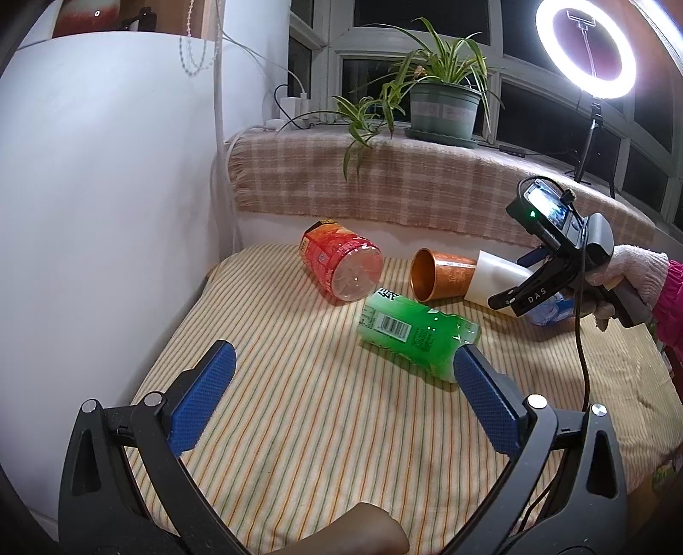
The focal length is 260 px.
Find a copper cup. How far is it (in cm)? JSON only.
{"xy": [437, 274], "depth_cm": 30.5}
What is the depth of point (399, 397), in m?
0.228
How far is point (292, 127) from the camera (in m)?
0.490
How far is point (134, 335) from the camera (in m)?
0.259
